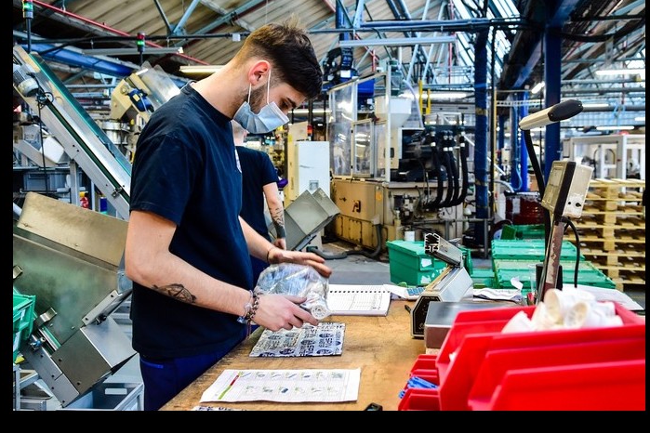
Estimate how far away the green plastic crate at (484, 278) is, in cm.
372.1
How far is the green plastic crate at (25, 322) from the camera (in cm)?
219.9
